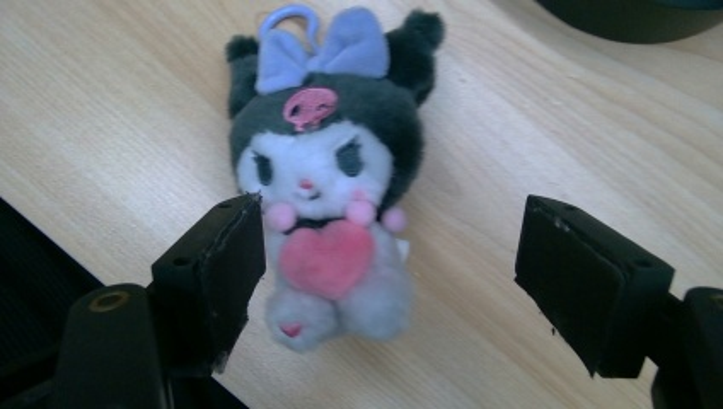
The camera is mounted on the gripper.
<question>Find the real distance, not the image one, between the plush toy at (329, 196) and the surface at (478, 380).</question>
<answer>4.5 inches</answer>
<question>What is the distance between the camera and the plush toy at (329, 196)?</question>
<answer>4.8 inches</answer>
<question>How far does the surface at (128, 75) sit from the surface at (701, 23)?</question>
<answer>10.0 inches</answer>
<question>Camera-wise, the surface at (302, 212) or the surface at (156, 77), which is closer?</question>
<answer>the surface at (302, 212)</answer>
